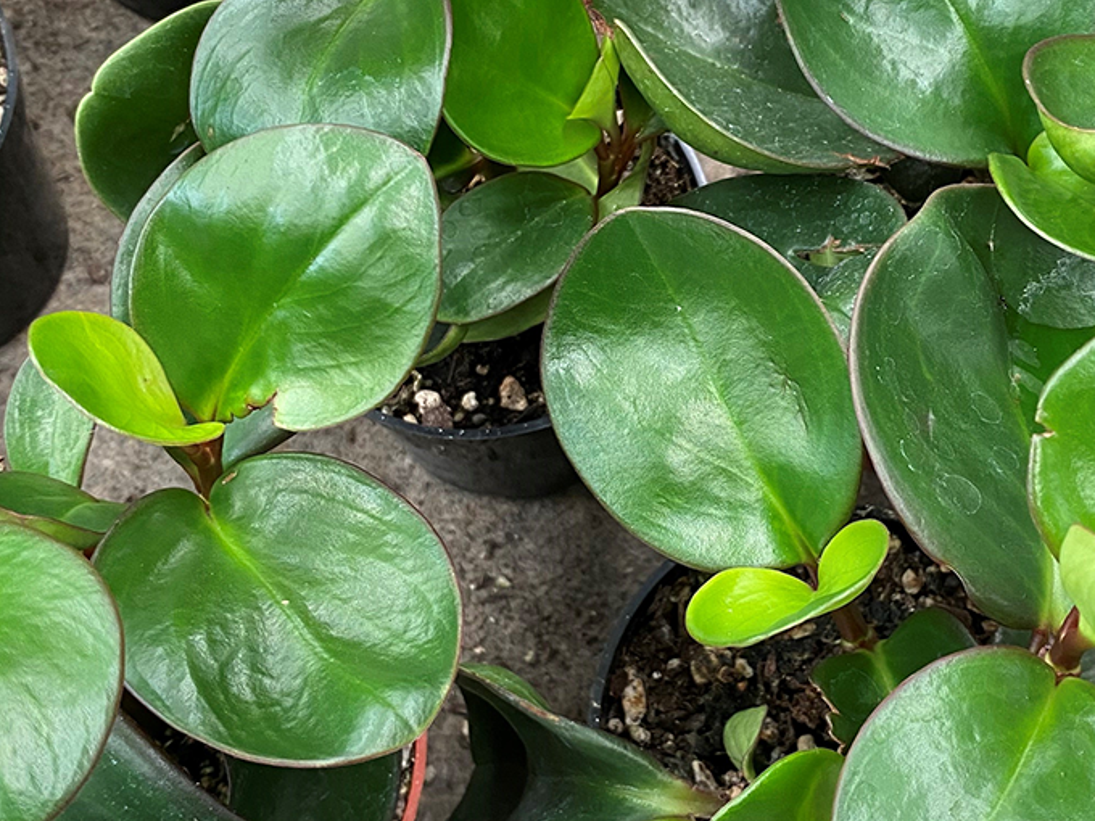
The camera sees the glossy green leaf located at <966, 387> at a depth of 47.6 cm.
The camera is separated from pixel <595, 599> by 74.6 cm.
Pixel <805, 422> is at a depth of 48.5 cm.
Pixel <63, 610> is at a depth of 44.2 cm.
Pixel <351, 572> is at a depth of 47.2 cm.
The estimated distance from the glossy green leaf located at <966, 387> to pixel <805, 422> is 3.3 cm.
